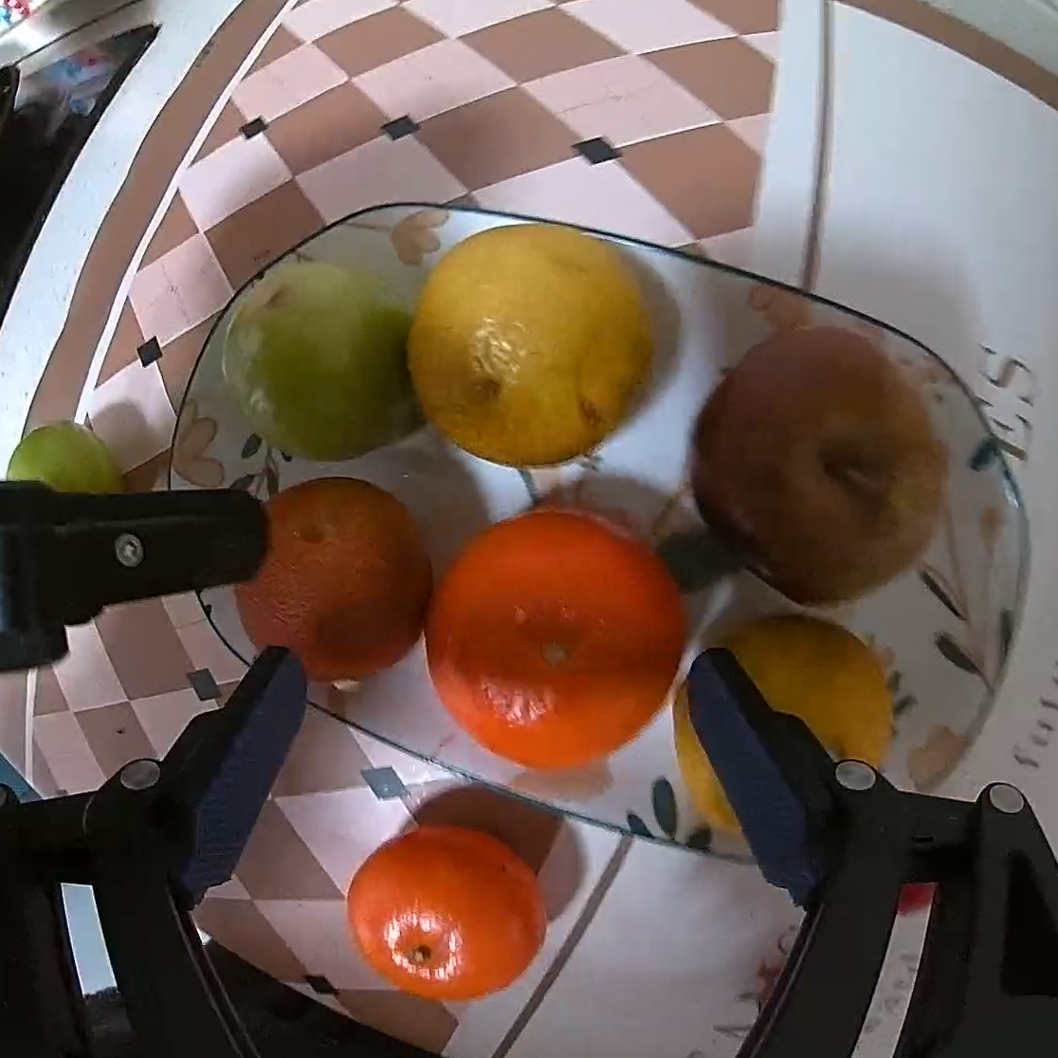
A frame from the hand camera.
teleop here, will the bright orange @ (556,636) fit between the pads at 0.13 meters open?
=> Yep
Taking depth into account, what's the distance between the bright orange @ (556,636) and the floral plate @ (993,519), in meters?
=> About 0.137 meters, straight-line.
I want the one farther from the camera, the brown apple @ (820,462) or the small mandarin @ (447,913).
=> The small mandarin, I'd say.
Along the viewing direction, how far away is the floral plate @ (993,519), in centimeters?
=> That's 12.7 centimeters.
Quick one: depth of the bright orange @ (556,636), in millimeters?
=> The camera is 121 millimeters from the bright orange @ (556,636).
